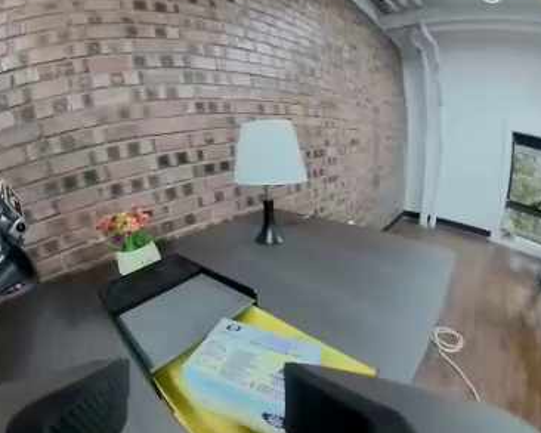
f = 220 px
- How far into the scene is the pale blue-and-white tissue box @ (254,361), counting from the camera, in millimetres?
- 198 millimetres
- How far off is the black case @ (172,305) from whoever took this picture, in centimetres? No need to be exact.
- 32 centimetres
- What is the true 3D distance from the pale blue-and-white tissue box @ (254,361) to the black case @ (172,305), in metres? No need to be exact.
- 0.19 metres
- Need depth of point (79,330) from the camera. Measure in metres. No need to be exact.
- 0.31 metres
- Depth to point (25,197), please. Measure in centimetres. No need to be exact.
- 41 centimetres
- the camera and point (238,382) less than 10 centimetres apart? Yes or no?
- No
